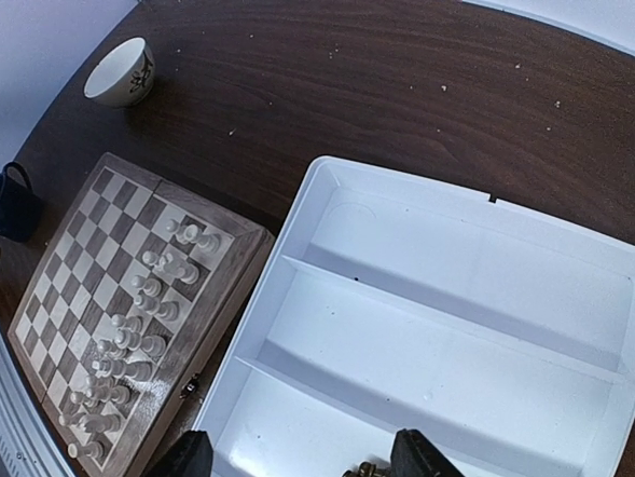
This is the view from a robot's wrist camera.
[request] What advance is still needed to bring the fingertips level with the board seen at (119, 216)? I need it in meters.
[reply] About 0.284 m
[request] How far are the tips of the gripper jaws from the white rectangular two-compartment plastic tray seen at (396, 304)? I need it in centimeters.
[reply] About 16.9 cm
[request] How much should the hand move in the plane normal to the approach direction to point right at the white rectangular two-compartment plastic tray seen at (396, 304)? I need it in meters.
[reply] 0.067 m right, 0.042 m down
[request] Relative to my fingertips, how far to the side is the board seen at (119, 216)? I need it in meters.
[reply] 0.192 m left
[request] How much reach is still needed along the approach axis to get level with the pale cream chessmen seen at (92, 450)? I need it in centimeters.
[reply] About 10.8 cm
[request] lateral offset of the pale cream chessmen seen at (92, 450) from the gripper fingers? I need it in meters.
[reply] 0.186 m left
